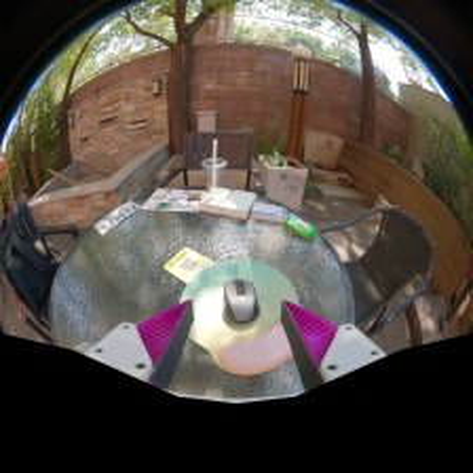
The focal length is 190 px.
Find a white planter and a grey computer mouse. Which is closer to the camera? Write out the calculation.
White planter: pixel (286, 186), depth ≈ 179.5 cm
Grey computer mouse: pixel (239, 298), depth ≈ 29.9 cm
Comparison: 29.9 < 179.5
Answer: grey computer mouse
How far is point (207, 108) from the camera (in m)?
2.690
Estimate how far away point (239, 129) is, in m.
2.822
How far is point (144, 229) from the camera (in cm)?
48.8
